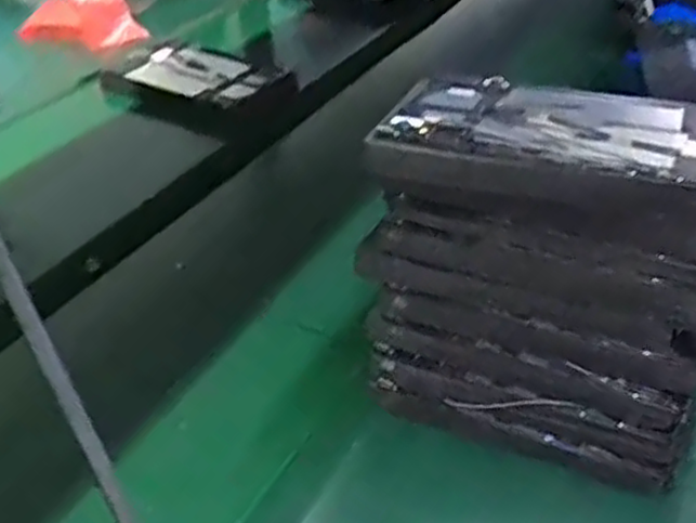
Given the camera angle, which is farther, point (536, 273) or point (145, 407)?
point (145, 407)

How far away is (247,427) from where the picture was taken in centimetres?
67.6

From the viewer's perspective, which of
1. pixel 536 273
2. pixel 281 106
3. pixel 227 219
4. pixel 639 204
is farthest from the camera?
pixel 281 106

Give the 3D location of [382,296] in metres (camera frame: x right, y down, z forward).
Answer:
(0.028, 0.028, 0.628)

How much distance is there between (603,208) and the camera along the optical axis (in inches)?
20.00

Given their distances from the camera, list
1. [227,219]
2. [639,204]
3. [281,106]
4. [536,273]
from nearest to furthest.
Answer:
1. [639,204]
2. [536,273]
3. [227,219]
4. [281,106]

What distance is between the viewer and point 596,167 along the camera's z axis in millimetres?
501

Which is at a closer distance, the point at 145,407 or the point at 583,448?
the point at 583,448

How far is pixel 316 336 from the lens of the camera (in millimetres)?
657

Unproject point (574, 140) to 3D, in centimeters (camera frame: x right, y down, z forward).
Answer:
(15.4, -8.2, 53.8)

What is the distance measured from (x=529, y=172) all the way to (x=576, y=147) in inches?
1.55

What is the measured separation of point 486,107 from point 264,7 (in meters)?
1.09

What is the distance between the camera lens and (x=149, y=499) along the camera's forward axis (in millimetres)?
660

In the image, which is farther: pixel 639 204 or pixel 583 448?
pixel 583 448

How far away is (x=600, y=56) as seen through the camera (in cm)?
116.6

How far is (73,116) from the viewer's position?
1.21 m

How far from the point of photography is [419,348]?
0.63 metres

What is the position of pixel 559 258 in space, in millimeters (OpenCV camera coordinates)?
(146, -2, 544)

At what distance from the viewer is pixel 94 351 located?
67.1 cm

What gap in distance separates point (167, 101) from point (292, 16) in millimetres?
513

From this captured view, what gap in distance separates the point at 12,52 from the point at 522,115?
1336 millimetres

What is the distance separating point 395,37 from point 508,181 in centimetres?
90.8

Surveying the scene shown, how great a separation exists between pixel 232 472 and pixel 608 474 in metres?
0.31
